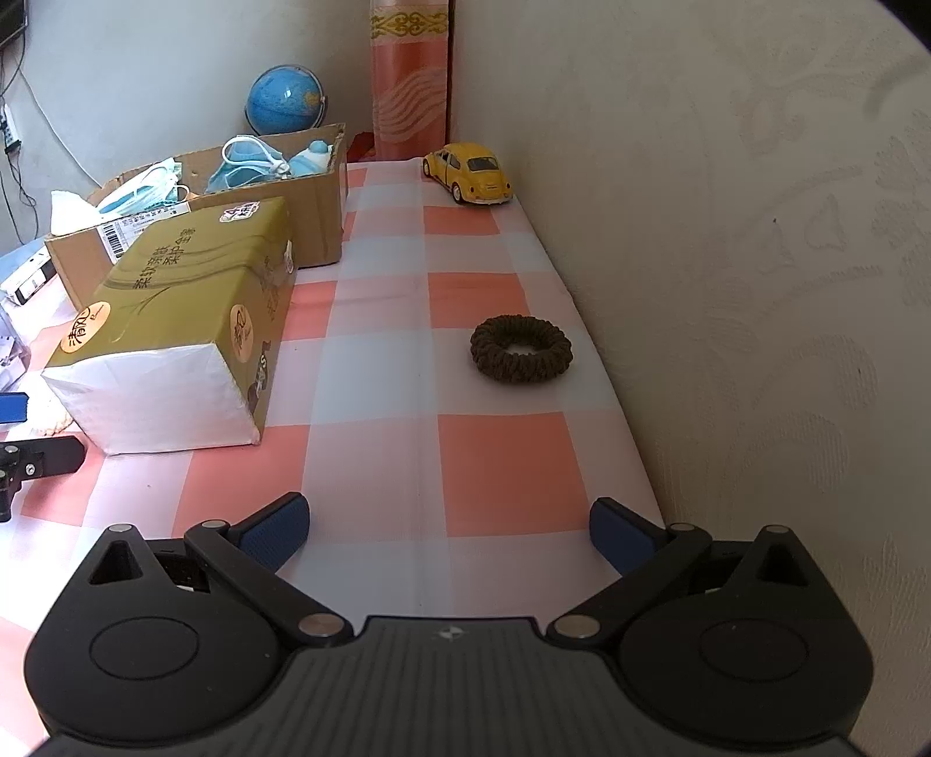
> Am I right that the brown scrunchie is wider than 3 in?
no
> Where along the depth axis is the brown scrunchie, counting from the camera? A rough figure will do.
8 in or so.
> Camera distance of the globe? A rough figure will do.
Somewhere near 31 in.
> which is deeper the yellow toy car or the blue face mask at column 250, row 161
The yellow toy car is more distant.
